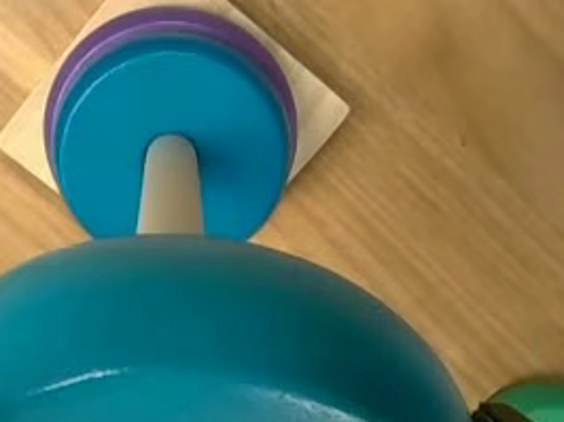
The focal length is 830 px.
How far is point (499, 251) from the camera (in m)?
0.30
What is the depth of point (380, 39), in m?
0.28
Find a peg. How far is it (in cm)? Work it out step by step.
Pixel: (170, 189)
Opposite edges: (143, 184), (200, 184)
Apparent span = 200 − 143 = 57 px
Actual span ≈ 1.3 cm
Distance = focal length × actual span / apparent span = 830 × 1.3 / 57 = 18.9 cm
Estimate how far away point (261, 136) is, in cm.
22.7
